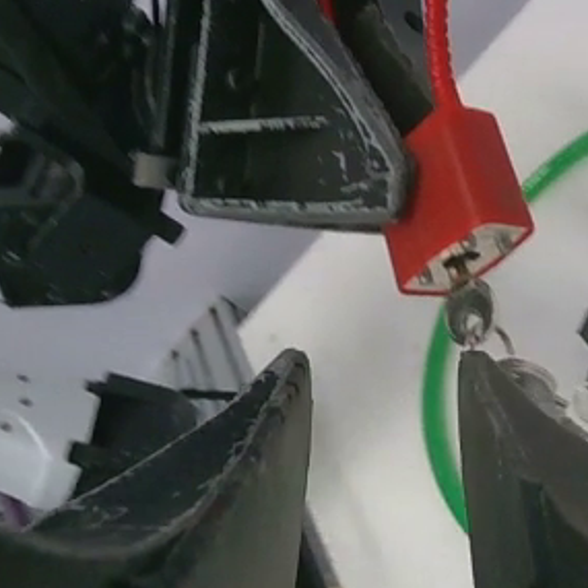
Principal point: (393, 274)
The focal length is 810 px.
- What is the position of the rigid red lock in cm, measured from the camera along the axes x right, y down, z forward?
= 1.5, -1.1, 16.3
